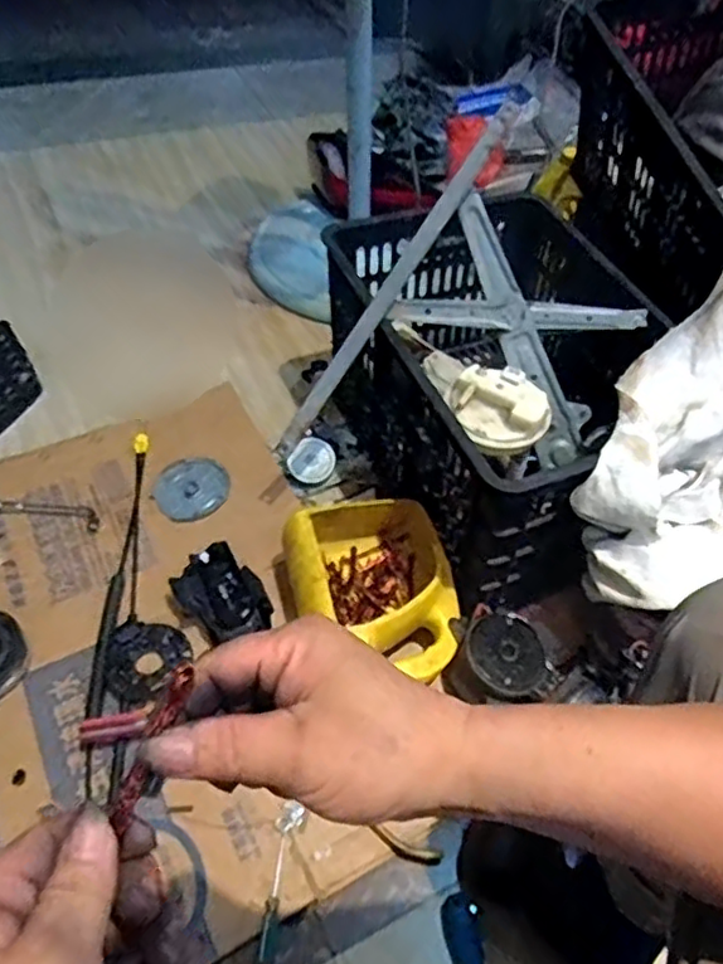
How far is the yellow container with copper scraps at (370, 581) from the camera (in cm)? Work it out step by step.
Edges: (413, 500), (413, 678)
True span ~ 20.8 cm
Span in the image = 678 - 500 = 178 px
Focal length ~ 730 px
Depth = focal length * true span / span in the image = 730 * 20.8 / 178 = 85.3 cm
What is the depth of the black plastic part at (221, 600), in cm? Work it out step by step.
Edges: (192, 554), (261, 631)
True span ~ 12.0 cm
Span in the image = sqrt((261 - 192)**2 + (631 - 554)**2) = 103 px
Depth = focal length * true span / span in the image = 730 * 12.0 / 103 = 85.0 cm
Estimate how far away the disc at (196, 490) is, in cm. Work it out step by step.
Edges: (152, 490), (230, 490)
True span ~ 10.6 cm
Span in the image = 230 - 152 = 78 px
Depth = focal length * true span / span in the image = 730 * 10.6 / 78 = 99.2 cm
